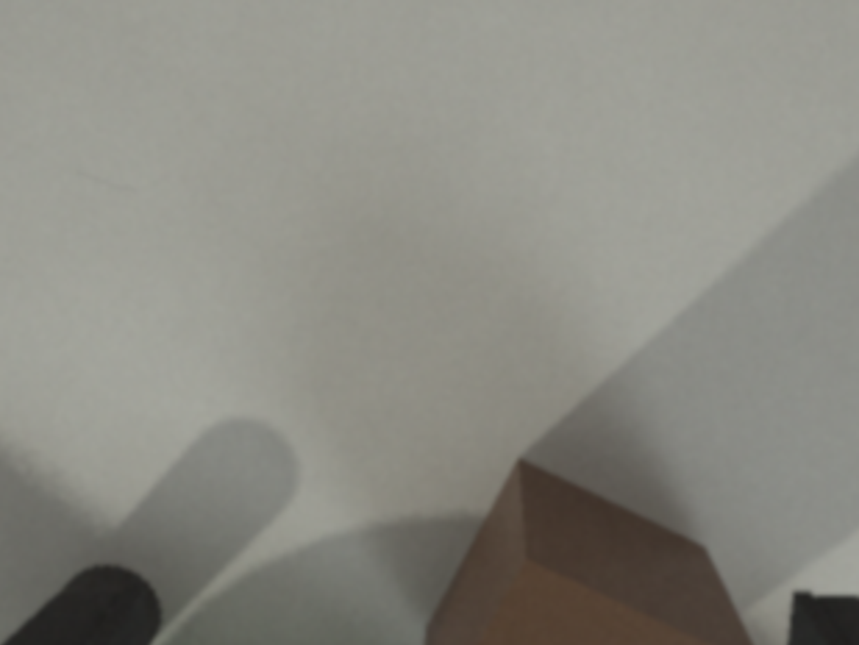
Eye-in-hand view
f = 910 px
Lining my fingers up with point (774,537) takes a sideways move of 7 cm to the right.
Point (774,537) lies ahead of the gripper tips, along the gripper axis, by 12 cm.
